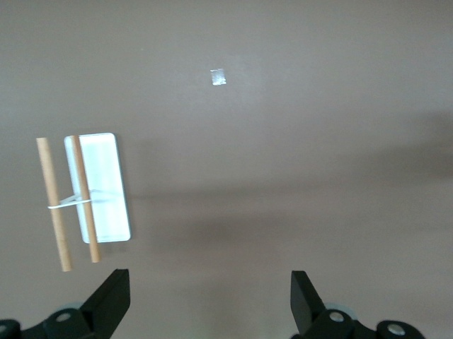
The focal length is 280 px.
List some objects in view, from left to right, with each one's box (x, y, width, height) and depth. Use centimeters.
1. wooden dowel: [37, 138, 35, 134], 44.9 cm
2. white rectangular plate: [64, 133, 66, 111], 57.6 cm
3. wooden dowel: [71, 136, 30, 127], 50.3 cm

